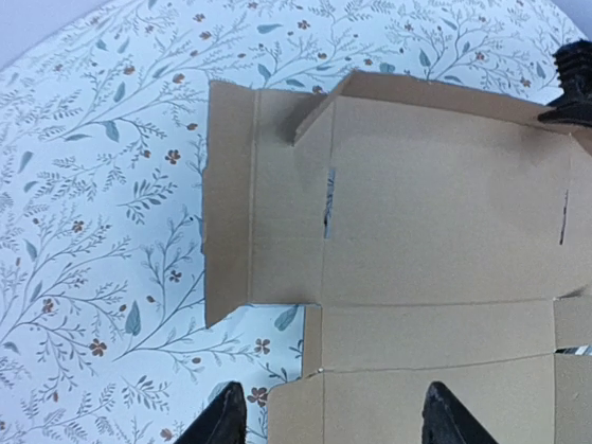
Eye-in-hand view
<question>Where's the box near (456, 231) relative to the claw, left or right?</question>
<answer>right</answer>
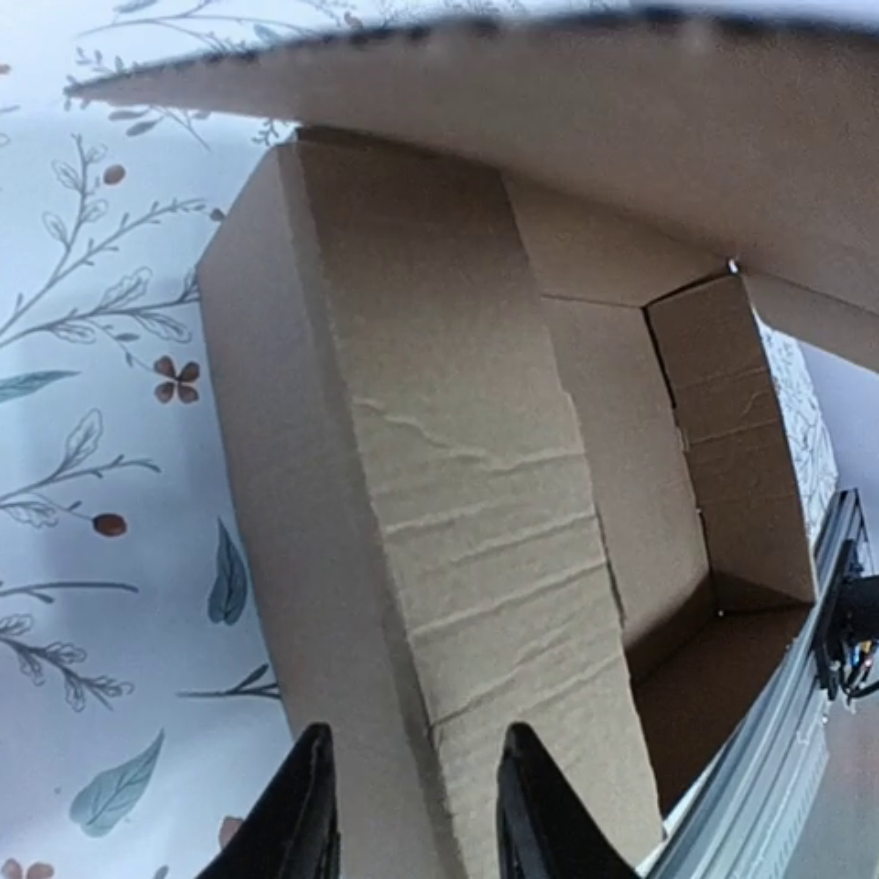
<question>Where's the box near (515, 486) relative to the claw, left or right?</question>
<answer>right</answer>
